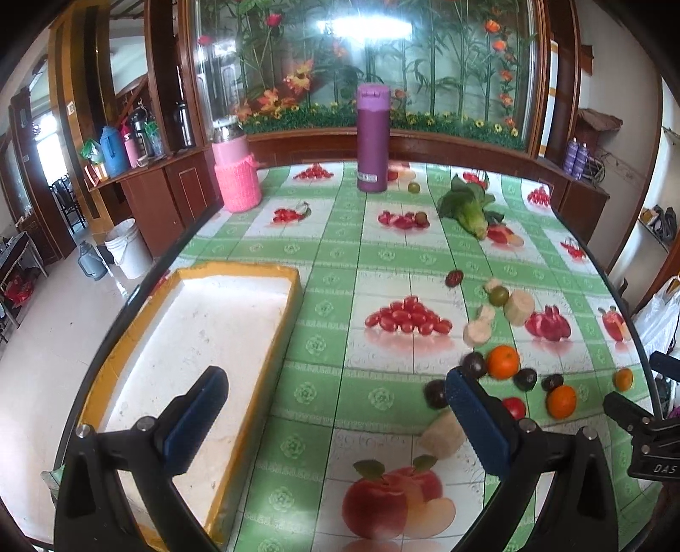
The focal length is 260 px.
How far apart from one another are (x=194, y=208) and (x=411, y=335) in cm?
147.2

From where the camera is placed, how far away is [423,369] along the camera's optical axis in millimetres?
231

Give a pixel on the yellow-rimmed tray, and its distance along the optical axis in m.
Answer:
(238, 272), 0.287 m

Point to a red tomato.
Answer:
(515, 408)

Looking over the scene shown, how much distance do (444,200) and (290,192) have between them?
309mm

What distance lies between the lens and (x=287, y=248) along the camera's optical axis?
36.8 cm

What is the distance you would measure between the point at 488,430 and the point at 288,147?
1318mm

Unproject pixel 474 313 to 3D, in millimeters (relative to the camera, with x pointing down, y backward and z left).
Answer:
(24, -273, -160)

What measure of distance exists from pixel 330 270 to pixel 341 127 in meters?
1.061

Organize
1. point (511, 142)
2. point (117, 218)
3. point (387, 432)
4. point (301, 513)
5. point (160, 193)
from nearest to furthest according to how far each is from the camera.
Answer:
point (301, 513), point (387, 432), point (511, 142), point (160, 193), point (117, 218)

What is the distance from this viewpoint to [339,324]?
27.1cm

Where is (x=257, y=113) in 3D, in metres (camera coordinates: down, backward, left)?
(-0.888, -1.031, 0.391)

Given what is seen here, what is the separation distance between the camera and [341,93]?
988 mm

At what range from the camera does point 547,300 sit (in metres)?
0.280

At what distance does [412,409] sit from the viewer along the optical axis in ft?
0.668

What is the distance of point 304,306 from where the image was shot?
11.44 inches

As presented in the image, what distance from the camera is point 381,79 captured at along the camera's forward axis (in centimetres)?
90.9

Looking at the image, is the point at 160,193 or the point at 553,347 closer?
the point at 553,347

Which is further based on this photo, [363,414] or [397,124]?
[397,124]
